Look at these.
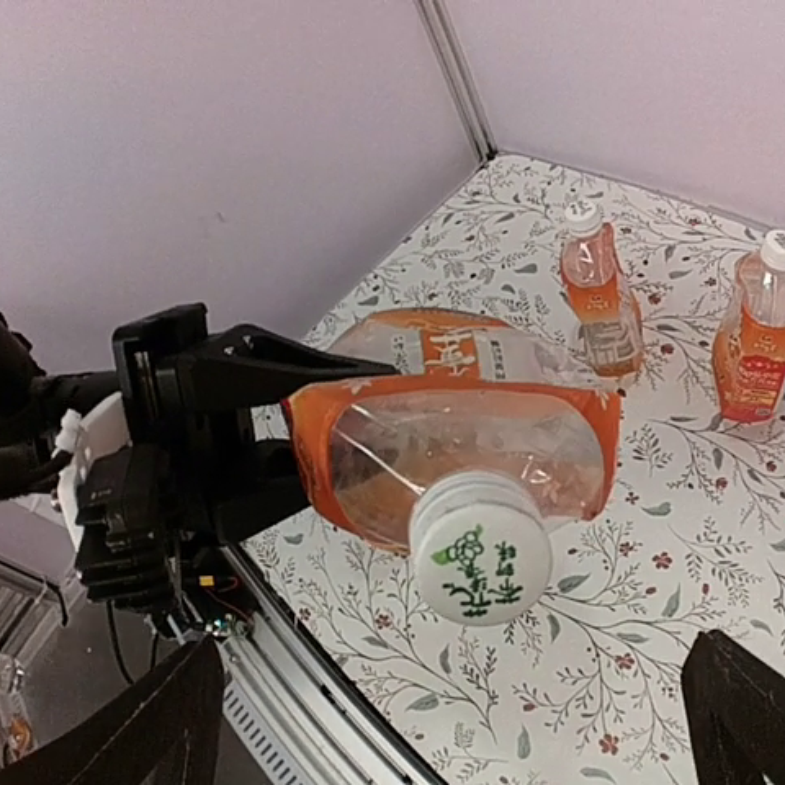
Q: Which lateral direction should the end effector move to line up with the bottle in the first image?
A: right
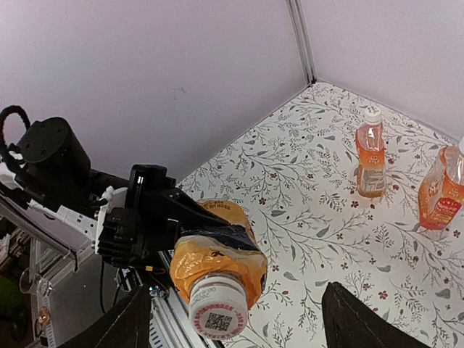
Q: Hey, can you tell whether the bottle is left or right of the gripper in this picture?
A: right
